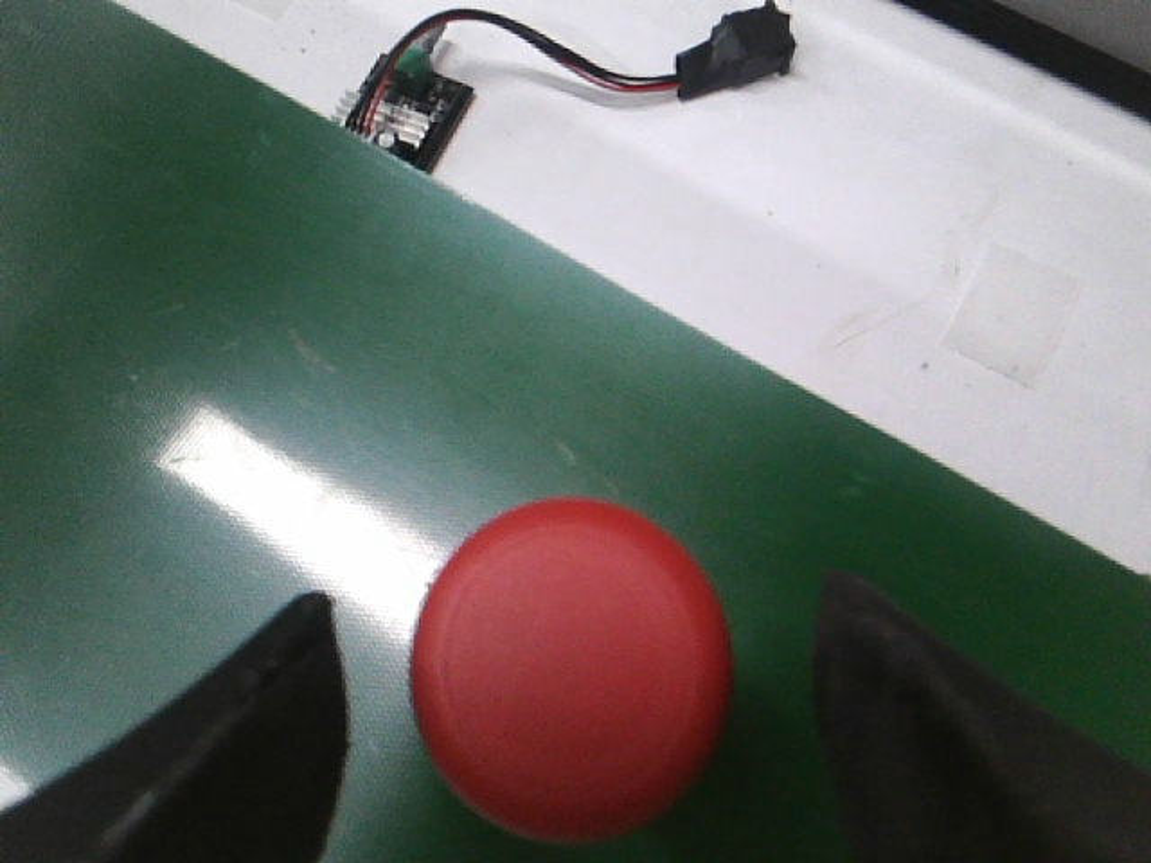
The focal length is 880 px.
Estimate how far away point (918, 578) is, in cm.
17.8
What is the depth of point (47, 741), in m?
0.171
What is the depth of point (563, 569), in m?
0.114
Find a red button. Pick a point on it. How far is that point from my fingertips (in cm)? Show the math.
Where the fingertips would meet: pixel (592, 653), depth ≈ 11.7 cm
Red button: pixel (572, 651), depth ≈ 11.0 cm
Forward = object depth - fingertip depth = 11.0 - 11.7 = -0.7 cm
Right of the fingertips ≈ -0.3 cm
Down from the fingertips ≈ -0.2 cm
Straight-line distance = √(forward² + right² + down²) = √((-0.7)² + (-0.3)² + (-0.2)²) = 0.8 cm
